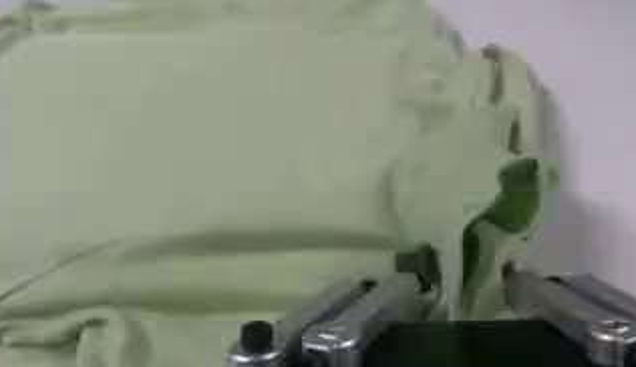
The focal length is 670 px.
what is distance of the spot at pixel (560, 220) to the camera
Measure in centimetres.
about 23 cm

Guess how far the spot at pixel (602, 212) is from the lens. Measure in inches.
about 9 in

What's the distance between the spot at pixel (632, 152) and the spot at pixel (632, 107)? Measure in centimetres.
about 4 cm

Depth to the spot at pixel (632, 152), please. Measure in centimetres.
about 26 cm

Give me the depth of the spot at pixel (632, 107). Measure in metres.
about 0.29 m

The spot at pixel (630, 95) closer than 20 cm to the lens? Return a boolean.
false

